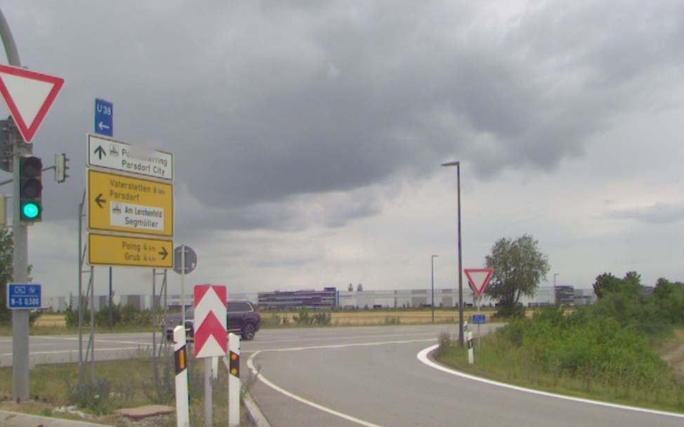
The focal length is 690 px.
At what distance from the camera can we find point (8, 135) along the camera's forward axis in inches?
396

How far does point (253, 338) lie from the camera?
30.6 meters

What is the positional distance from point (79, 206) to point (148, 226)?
140 centimetres

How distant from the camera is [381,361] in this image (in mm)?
21201

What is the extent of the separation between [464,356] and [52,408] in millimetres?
16819

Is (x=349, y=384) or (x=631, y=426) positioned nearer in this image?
(x=631, y=426)

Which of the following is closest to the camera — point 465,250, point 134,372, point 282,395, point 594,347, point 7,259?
point 282,395

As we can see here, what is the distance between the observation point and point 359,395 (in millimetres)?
11545

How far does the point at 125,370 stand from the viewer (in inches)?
610

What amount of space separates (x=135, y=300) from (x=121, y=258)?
34.9m

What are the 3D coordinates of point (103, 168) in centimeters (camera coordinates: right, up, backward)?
(-438, 79, -1255)

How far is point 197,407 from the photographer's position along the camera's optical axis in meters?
9.03

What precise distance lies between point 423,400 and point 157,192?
6462mm

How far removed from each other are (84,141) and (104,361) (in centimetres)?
658

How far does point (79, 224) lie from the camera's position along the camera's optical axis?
12.4 m

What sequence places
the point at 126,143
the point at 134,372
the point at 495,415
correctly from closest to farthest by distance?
the point at 495,415
the point at 126,143
the point at 134,372

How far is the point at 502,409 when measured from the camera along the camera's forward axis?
10.4 metres

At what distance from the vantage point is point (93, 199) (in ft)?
40.2

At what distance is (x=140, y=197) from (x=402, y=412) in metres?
6.73

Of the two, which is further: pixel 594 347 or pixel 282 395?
pixel 594 347

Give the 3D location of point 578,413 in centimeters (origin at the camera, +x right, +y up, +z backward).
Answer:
(363, -295, -1044)

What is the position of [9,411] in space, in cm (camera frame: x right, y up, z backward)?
(-411, -234, -810)

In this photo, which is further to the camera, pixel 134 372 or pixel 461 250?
pixel 461 250
